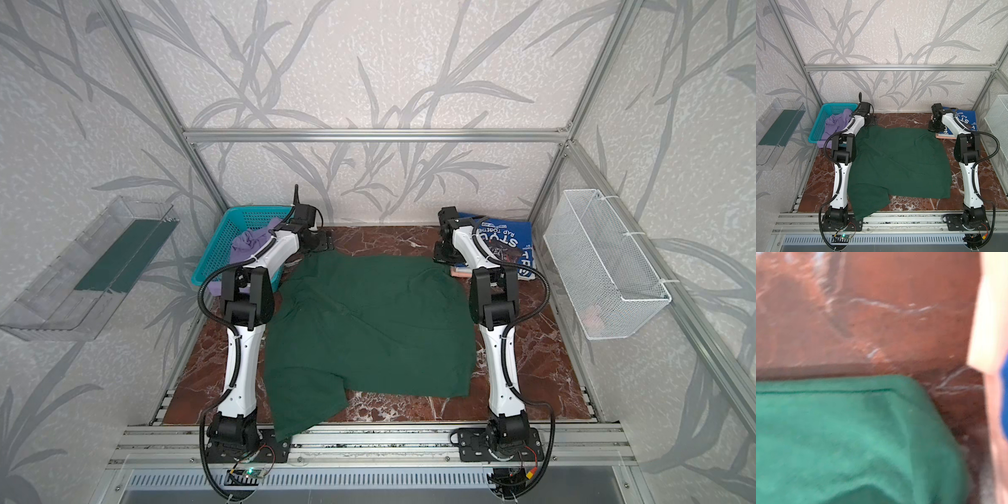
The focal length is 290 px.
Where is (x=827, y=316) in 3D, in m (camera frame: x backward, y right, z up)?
(-0.120, -0.020, 0.023)

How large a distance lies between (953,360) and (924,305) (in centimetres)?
2.3

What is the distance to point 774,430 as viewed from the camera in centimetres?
13.2

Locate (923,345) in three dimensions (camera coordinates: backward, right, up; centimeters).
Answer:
(-11.3, 1.7, 1.2)

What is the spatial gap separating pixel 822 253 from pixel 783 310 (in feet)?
0.09

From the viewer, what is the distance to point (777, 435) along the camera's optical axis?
0.432ft

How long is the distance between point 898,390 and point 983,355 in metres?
0.04

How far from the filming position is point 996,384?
0.10 metres

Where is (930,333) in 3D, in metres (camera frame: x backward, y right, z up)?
(-0.111, 0.019, 0.016)

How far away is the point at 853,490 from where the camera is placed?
129 mm

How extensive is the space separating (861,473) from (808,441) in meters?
0.03

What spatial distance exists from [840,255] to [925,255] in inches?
1.28

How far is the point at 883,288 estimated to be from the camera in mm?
112

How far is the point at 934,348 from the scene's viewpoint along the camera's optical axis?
0.11 metres

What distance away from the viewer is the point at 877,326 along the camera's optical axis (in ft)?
0.38

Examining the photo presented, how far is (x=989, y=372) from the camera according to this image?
10.2cm

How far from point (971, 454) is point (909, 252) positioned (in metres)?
0.08

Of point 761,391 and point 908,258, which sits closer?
point 908,258

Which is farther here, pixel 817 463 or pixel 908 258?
pixel 817 463

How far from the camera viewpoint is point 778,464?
13.4cm
